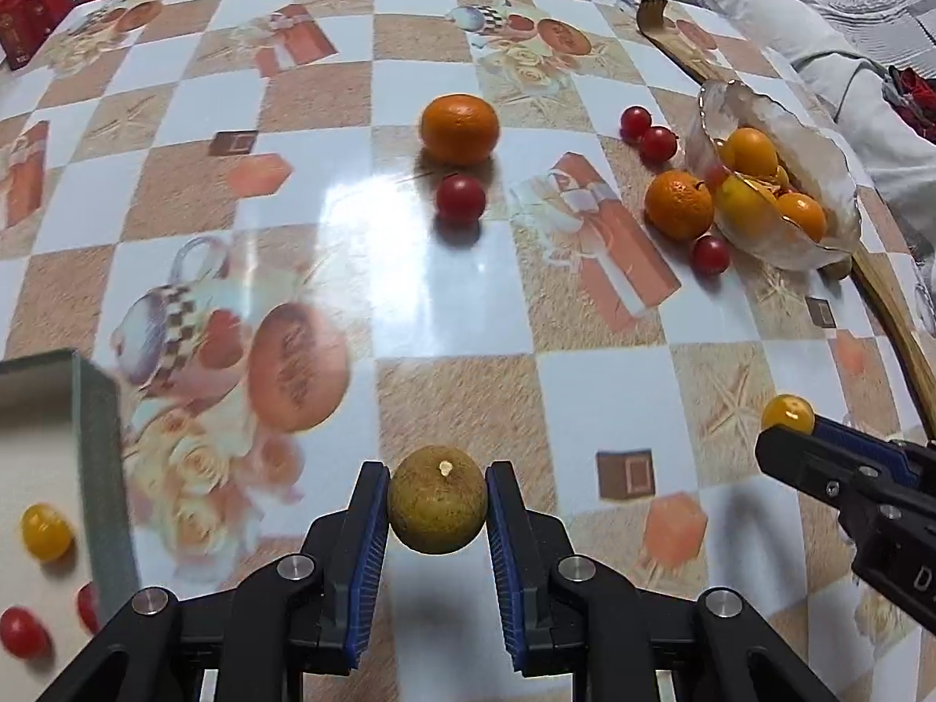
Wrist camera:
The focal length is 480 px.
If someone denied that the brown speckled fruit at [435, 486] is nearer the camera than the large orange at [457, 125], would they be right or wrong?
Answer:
wrong
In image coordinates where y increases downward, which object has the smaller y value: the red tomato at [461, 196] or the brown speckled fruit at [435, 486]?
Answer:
the red tomato
